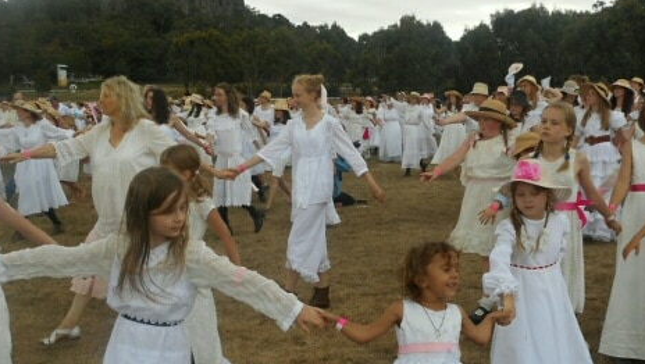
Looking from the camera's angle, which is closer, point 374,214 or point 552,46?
point 374,214

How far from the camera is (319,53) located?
2535 inches

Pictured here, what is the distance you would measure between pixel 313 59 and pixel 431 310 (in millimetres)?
61615

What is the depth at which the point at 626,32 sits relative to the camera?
52.9 m

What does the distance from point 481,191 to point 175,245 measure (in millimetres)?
3988

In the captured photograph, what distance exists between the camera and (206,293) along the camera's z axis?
476cm

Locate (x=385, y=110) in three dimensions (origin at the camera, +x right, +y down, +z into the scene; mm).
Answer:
(2141, -2413, 23647)

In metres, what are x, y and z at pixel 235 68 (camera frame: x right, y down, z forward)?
(-7.10, -9.31, 58.68)

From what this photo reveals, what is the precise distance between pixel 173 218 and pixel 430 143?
17040 mm

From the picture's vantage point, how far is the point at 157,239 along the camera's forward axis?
304 centimetres

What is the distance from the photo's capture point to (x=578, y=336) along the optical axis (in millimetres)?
4216

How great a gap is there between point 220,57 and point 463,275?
51388mm

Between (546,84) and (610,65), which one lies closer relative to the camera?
(546,84)

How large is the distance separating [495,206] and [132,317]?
237cm

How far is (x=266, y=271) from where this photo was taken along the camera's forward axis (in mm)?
8733

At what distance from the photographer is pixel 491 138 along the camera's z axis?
21.0 feet

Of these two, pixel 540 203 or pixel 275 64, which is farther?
pixel 275 64

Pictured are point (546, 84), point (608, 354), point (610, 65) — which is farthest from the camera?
point (610, 65)

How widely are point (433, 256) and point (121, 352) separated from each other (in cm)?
143

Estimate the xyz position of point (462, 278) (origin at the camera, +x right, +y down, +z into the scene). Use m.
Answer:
(1.63, 1.13, 8.08)

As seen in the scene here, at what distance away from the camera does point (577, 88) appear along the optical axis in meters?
12.2

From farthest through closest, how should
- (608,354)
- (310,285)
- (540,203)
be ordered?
(310,285) > (608,354) > (540,203)

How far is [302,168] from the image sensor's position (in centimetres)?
705
